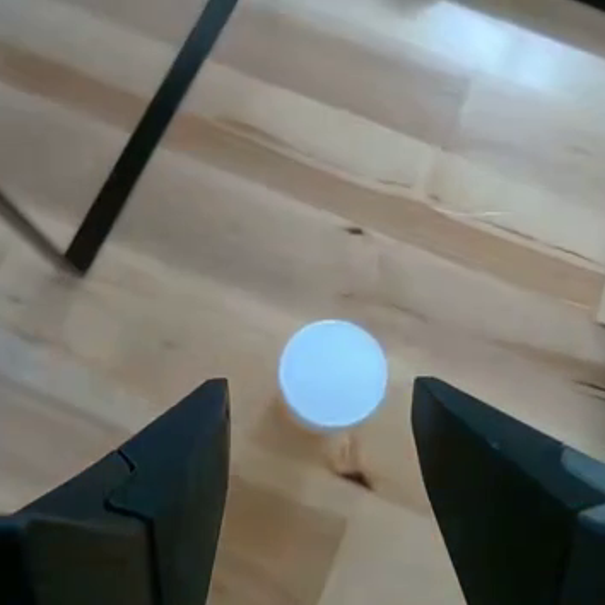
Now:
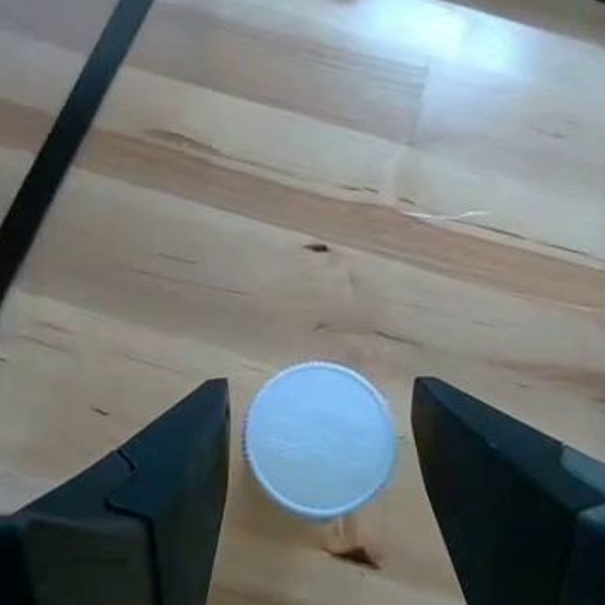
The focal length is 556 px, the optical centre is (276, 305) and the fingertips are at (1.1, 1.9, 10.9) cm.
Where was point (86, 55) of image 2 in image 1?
[177, 49]
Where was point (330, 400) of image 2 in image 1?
[341, 347]
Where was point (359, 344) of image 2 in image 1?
[377, 313]
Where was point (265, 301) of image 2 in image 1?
[305, 270]
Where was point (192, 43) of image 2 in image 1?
[269, 44]
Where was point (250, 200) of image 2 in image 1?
[301, 186]
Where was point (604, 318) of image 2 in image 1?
[592, 314]
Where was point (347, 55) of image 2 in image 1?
[401, 64]
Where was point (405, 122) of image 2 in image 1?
[443, 127]
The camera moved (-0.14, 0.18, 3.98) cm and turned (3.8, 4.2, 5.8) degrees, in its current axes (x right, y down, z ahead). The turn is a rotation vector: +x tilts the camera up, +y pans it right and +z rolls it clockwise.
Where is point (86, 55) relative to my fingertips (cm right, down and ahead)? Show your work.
Same point in image 1: (177, 49)
Lens distortion: small
Without the rotation = (177, 49) rotated by (-3.8, -4.2, -5.8) degrees = (114, 102)
Parallax in y = 102 - 55 = 47 px
Pixels from centre = 102 - 305 = -203 px
Depth = (focal length * move down - pixels from centre * move ahead) / parallax = (556 * 0.18 - (-203) * 3.98) / 47 = (100.08 - (-807.94)) / 47 = 908.02 / 47 = 19.3 cm
Right of the camera ≈ -6.7 cm
Down from the camera ≈ -8.8 cm
From the fingertips = (right, down, depth) - fingertips = (-6.7, -8.8, 19.3) - (1.1, 1.9, 10.9) = (-7.8, -10.7, 8.4) cm
Between the fingers? no
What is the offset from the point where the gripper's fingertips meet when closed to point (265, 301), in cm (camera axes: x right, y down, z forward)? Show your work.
Same point in image 1: (305, 270)
Lens distortion: small
Without the rotation = (305, 270) rotated by (-3.8, -4.2, -5.8) degrees = (262, 306)
Parallax in y = 306 - 301 = 5 px, too small to triangulate
Estimated depth ≈ 17.3 cm
Right of the camera = (x - centre x) * depth / focal length = (265 - 276) * 17.3 / 556 = -0.3 cm
Down from the camera = (y - centre y) * depth / focal length = (301 - 305) * 17.3 / 556 = -0.1 cm
From the fingertips = (right, down, depth) - fingertips = (-0.3, -0.1, 17.3) - (1.1, 1.9, 10.9) = (-1.4, -2.0, 6.4) cm
Between the fingers? no
